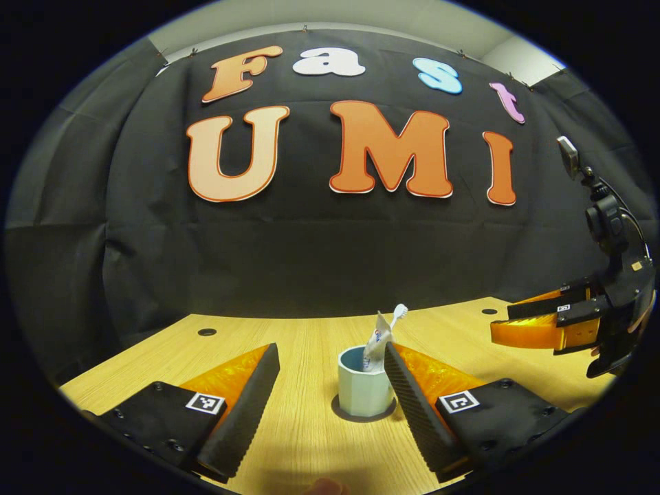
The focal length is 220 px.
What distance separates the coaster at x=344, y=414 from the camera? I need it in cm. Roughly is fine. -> 24 cm
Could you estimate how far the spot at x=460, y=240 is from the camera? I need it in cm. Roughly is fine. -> 65 cm
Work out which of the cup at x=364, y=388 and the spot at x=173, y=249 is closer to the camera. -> the cup at x=364, y=388
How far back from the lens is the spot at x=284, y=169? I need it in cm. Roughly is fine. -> 59 cm
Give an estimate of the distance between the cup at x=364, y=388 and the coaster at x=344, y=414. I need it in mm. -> 90 mm
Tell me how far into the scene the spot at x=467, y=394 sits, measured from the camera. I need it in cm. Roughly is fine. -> 6 cm
